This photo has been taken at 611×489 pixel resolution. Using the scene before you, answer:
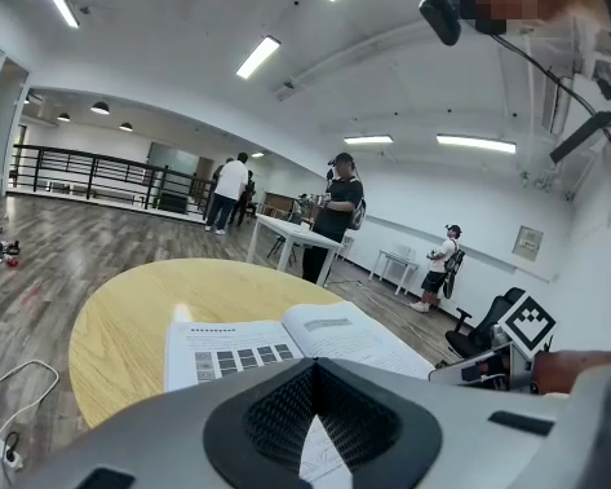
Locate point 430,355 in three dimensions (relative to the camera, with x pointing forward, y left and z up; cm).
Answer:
(169.4, -136.8, -118.1)

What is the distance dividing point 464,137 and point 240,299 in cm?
355.7

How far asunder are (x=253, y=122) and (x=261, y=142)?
0.51 meters

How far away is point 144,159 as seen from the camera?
169.86 inches

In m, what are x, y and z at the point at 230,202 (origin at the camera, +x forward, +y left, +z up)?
(3.728, 1.464, 0.839)

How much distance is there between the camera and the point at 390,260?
4.58 metres

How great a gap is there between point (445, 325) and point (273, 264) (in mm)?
3119

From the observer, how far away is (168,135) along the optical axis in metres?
4.38

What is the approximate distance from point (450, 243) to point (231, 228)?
15.709 ft

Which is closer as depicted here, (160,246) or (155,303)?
(155,303)

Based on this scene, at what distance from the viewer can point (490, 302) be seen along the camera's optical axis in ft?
9.06

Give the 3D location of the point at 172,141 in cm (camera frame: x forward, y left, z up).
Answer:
(451.7, 357.7, 284.5)

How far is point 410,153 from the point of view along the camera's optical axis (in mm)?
4216

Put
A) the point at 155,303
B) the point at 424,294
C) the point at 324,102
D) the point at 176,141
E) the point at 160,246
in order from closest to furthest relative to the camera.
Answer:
the point at 155,303 → the point at 160,246 → the point at 424,294 → the point at 324,102 → the point at 176,141

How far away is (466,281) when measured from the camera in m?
3.18

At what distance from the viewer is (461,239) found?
3.37 m

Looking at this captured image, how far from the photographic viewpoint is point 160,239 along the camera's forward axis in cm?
240.8

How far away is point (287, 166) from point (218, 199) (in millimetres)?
3225

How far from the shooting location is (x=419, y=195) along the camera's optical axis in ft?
13.77

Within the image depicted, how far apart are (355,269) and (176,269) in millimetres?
4701

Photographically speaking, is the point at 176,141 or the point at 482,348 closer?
the point at 482,348

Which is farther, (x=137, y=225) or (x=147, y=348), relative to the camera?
(x=137, y=225)

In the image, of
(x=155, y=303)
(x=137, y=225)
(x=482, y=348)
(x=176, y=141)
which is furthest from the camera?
(x=176, y=141)
